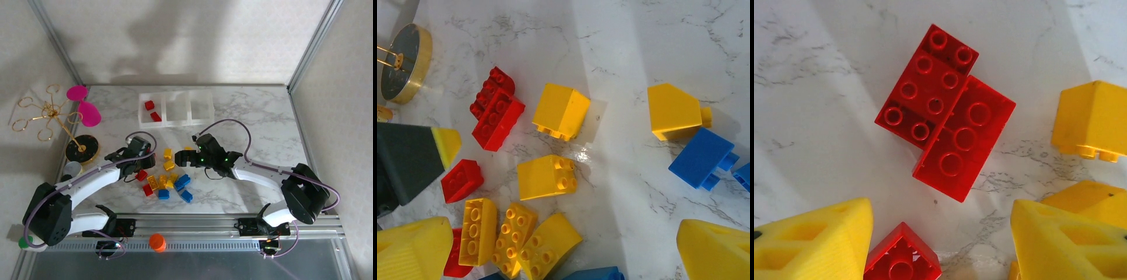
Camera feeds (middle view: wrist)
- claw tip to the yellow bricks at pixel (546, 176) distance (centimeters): 9.5
